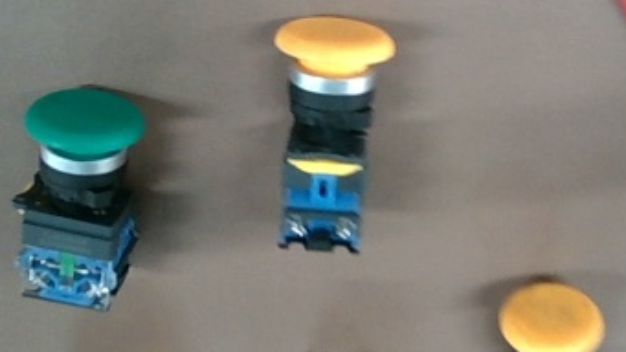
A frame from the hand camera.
The camera is separated from the yellow-capped button @ column 335, row 48 by 22.7 cm.
The estimate for the length of the yellow-capped button @ column 335, row 48 is 3.8 cm.
The green button @ column 81, row 123 has a depth from the camera of 24.1 cm.
